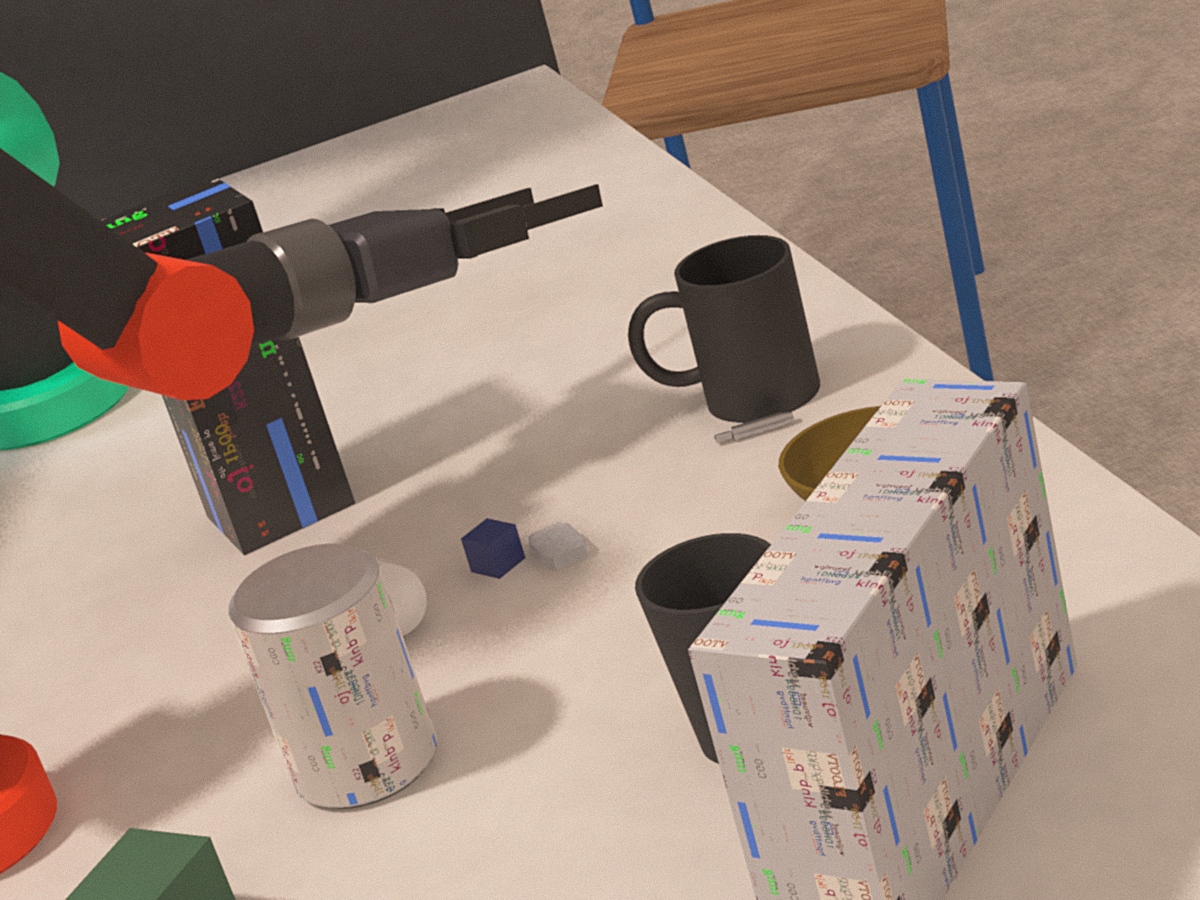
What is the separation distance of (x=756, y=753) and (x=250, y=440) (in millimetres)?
544

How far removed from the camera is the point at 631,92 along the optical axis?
9.454ft

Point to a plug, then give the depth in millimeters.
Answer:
[755, 427], 1324 millimeters

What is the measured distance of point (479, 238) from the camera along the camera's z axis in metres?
1.277

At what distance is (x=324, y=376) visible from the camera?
156.0cm

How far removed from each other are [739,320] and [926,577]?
17.01 inches

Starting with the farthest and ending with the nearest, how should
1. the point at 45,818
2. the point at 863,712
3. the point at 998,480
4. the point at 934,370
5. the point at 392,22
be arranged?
the point at 392,22 → the point at 934,370 → the point at 45,818 → the point at 998,480 → the point at 863,712

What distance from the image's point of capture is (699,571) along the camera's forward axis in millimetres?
1057

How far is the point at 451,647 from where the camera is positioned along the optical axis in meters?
1.203

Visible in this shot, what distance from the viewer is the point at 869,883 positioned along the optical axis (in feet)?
2.886

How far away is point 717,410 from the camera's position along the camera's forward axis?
4.447ft

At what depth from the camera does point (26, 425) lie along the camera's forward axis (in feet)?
5.142

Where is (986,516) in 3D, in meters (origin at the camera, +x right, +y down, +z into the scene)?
(0.162, 0.028, 0.951)

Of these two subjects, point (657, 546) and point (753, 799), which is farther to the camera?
point (657, 546)

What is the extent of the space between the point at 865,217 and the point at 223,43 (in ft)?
5.699

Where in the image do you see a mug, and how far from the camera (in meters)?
(738, 329), 1.316 meters

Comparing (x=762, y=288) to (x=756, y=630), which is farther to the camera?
(x=762, y=288)

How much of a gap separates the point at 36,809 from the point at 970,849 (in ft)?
1.542

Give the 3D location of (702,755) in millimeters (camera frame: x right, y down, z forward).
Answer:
(48, 143, 1061)
